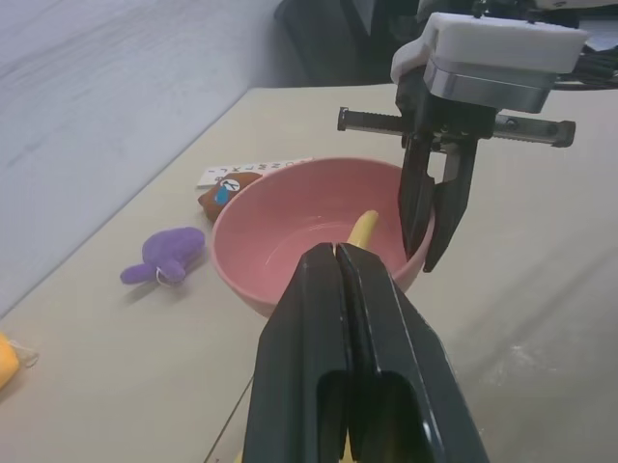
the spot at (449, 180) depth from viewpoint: 8.0 inches
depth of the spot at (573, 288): 13.8 inches
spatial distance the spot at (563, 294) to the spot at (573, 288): 0.5 inches
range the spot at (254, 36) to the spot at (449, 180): 31.8 inches
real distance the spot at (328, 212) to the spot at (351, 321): 7.9 inches
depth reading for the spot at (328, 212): 10.5 inches
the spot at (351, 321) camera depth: 2.6 inches
